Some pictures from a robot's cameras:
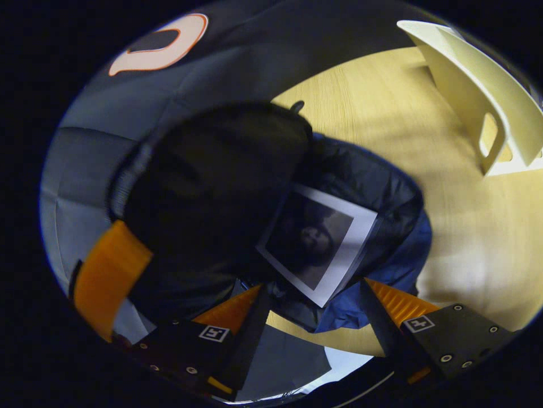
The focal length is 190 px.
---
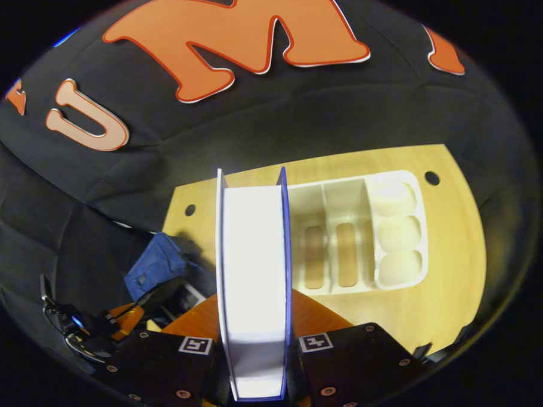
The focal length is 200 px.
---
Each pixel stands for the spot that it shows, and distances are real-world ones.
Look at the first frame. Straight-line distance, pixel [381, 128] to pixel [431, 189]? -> approximately 14.3cm
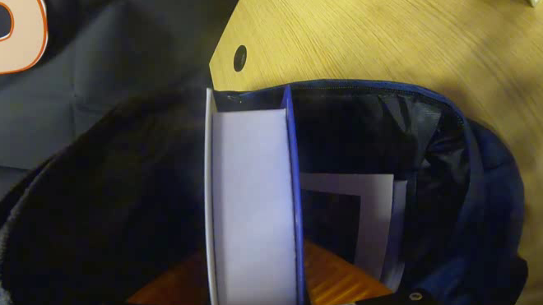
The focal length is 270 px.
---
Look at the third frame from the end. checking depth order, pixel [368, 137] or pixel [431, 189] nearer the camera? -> pixel [431, 189]
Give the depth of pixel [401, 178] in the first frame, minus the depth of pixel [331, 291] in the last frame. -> 10.1cm
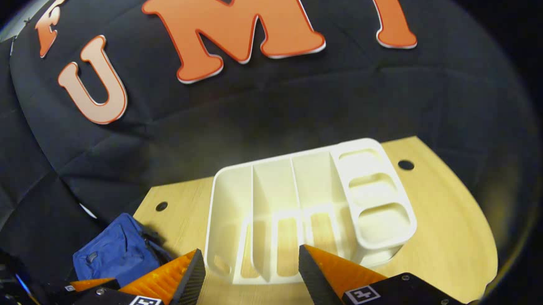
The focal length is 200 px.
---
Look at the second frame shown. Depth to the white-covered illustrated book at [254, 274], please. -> approximately 10.1cm
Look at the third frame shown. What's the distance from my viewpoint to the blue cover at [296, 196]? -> approximately 10.6cm
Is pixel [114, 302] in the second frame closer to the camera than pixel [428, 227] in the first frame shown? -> no
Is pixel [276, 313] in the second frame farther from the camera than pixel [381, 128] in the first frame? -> no
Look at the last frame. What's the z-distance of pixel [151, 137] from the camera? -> approximately 47.4cm
